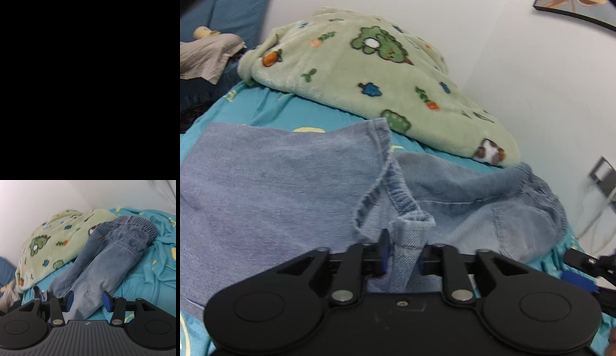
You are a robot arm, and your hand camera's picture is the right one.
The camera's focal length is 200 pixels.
Measured from the camera, the surface at <281, 118> is 13.0 in away.
When the green fleece blanket near <357, 68> and the teal bedsheet near <262, 110> are compared by camera distance, the farther is the green fleece blanket.
The distance between the lens and the surface at <417, 154> is 11.3 in.
